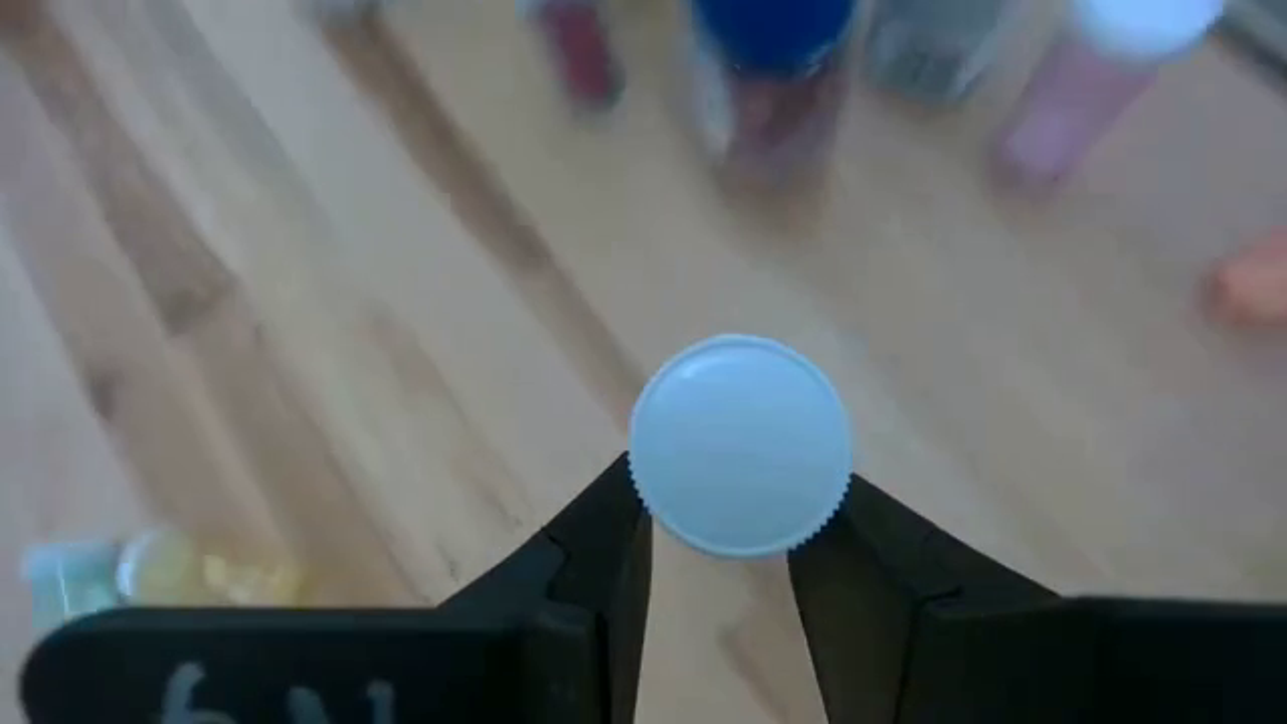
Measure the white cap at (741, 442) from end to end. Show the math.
Real size: about 2.6 cm
Edge pixels: (741, 336), (741, 556)
Apparent size = 556 - 336 = 220 px
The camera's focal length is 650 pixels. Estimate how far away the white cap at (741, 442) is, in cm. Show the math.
Depth = focal length * real size / apparent size = 650 * 2.6 / 220 = 7.7 cm
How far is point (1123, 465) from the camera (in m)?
0.17
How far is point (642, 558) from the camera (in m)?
0.09
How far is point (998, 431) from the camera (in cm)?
17.7
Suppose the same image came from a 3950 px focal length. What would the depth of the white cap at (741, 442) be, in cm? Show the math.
Depth = focal length * real size / apparent size = 3950 * 2.6 / 220 = 46.7 cm
